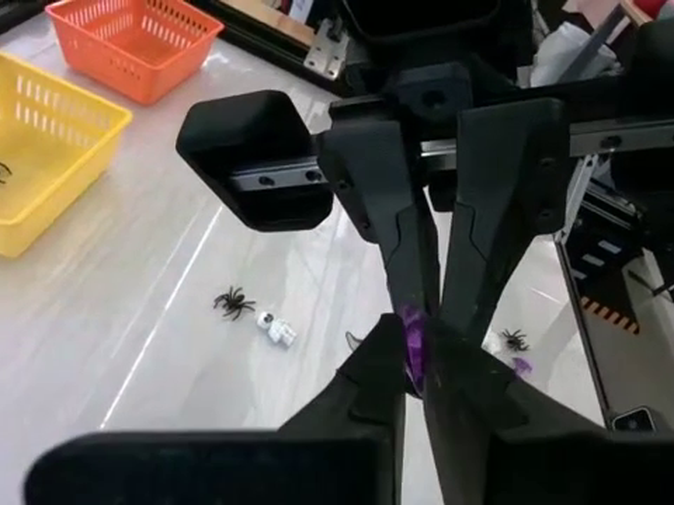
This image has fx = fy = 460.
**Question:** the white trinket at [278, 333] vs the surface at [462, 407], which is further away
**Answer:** white trinket at [278, 333]

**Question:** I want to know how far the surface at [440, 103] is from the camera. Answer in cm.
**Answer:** 14.3

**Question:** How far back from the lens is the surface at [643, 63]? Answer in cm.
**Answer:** 11.4

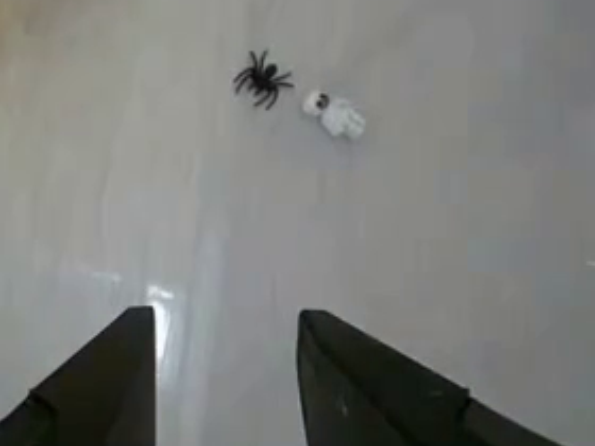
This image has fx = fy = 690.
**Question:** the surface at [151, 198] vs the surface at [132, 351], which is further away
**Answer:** surface at [151, 198]

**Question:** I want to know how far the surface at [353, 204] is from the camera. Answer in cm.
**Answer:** 37.2

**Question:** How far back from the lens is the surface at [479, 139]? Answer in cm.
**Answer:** 41.6

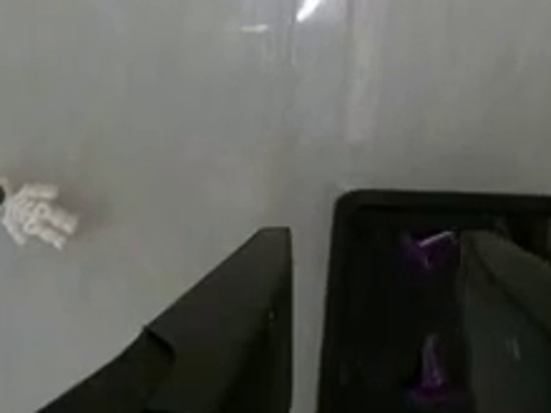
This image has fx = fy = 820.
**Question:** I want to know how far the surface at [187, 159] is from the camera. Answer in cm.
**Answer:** 28.1

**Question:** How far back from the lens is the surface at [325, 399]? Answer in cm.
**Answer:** 26.3

